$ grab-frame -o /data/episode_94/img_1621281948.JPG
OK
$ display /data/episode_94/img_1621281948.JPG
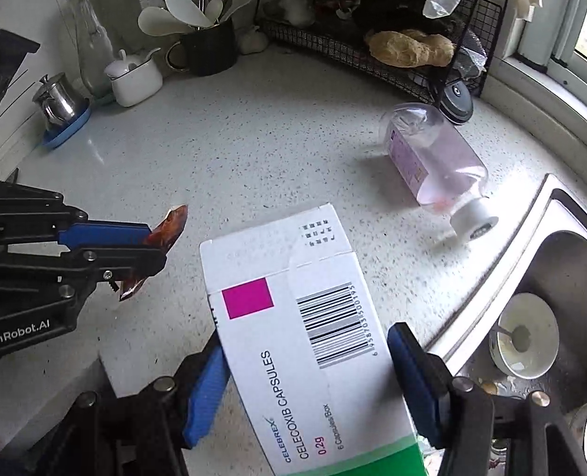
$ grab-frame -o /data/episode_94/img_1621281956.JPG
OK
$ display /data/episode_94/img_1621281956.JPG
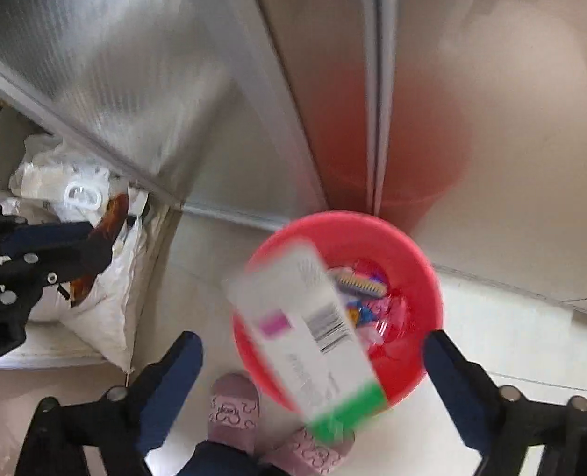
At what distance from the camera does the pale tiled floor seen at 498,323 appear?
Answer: The depth is 38.5 cm.
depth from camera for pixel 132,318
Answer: Close to 44.0 cm.
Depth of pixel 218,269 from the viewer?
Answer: It's 49.4 cm away.
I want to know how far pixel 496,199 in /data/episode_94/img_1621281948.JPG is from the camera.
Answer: 22.7 cm or so.
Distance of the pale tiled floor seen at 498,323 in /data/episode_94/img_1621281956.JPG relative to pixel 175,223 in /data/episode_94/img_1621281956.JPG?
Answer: About 64.4 cm.
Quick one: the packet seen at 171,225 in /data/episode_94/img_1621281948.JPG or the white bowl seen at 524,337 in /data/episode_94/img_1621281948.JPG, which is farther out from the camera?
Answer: That's the white bowl.
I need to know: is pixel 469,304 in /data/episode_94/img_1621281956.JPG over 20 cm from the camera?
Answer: yes
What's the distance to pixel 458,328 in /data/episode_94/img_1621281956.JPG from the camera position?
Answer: Roughly 39.7 cm from the viewpoint.
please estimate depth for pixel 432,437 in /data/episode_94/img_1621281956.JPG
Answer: It's 35.7 cm away.
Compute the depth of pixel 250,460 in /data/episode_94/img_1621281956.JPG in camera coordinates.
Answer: It's about 37.9 cm away.
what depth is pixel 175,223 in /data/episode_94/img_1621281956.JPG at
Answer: The depth is 53.3 cm.
